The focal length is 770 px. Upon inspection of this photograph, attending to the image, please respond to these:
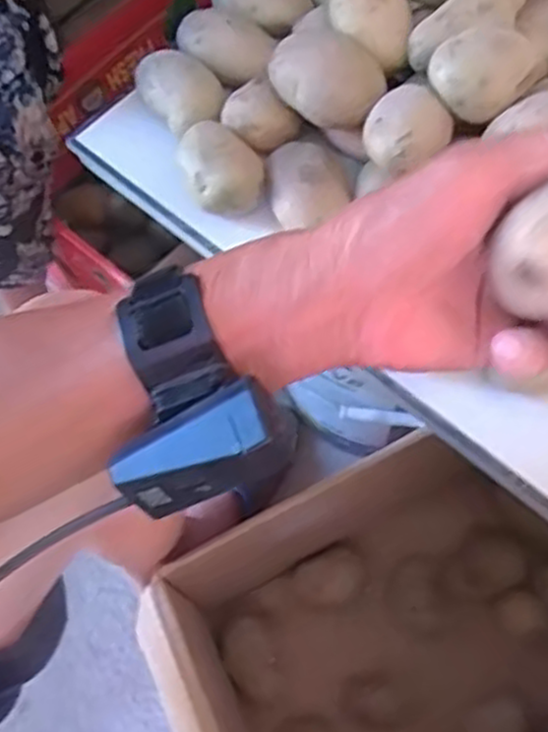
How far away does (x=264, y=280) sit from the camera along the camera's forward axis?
0.302 meters

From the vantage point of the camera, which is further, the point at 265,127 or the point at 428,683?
the point at 428,683

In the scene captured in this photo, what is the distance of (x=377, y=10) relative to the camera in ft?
1.666

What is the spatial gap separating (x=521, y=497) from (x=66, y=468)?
10.65 inches

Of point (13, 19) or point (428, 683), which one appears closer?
point (13, 19)

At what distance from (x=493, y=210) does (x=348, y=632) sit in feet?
1.887

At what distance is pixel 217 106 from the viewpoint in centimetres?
53.5

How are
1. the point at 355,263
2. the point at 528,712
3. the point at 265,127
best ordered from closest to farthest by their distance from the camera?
the point at 355,263 → the point at 265,127 → the point at 528,712

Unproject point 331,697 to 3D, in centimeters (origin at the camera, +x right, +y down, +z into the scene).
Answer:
(5.6, 32.1, 74.4)

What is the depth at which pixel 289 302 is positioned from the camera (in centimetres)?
30.0

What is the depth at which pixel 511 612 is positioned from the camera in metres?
0.754

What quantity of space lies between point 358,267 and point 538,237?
0.218 ft

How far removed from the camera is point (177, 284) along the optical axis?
0.307m

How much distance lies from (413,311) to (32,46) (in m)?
0.407

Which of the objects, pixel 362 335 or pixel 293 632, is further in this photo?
pixel 293 632

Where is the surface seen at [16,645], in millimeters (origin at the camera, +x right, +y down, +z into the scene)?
(-143, 156, 432)

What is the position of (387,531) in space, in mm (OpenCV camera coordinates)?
(122, 177, 818)

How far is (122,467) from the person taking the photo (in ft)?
0.982

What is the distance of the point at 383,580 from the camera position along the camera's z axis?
80.9cm

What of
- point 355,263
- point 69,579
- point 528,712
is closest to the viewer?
point 355,263

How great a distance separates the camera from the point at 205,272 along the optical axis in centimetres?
31.2

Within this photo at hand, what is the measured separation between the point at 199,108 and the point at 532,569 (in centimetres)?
54.0

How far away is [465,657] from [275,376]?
1.776 ft
